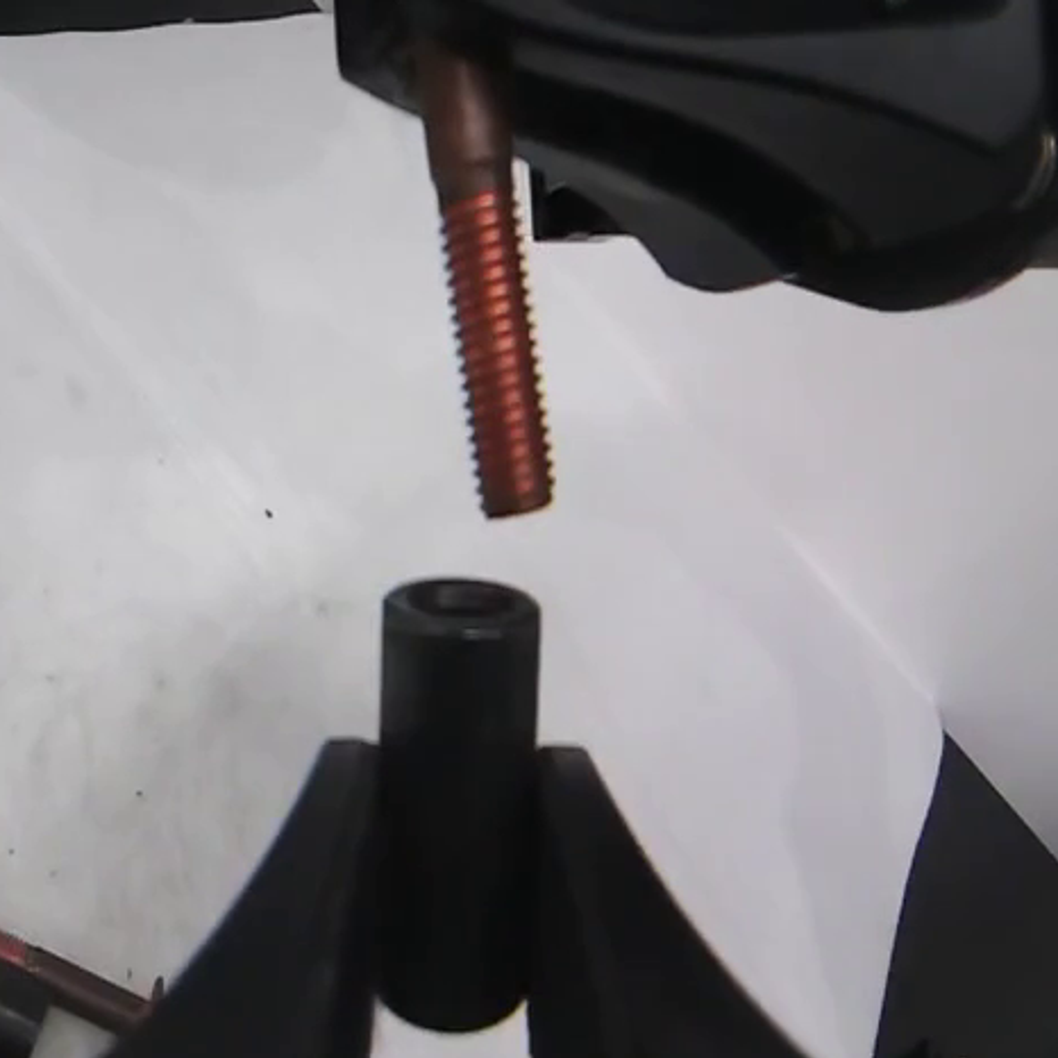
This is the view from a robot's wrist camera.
3D distance between the copper bolt at pixel column 486, row 341 and the black sleeve at pixel column 455, row 684 - 3.2 cm.
physical length of the copper bolt at pixel column 486, row 341 - 4.1 cm.
the black sleeve at pixel column 455, row 684 z distance from camera - 9.8 cm.
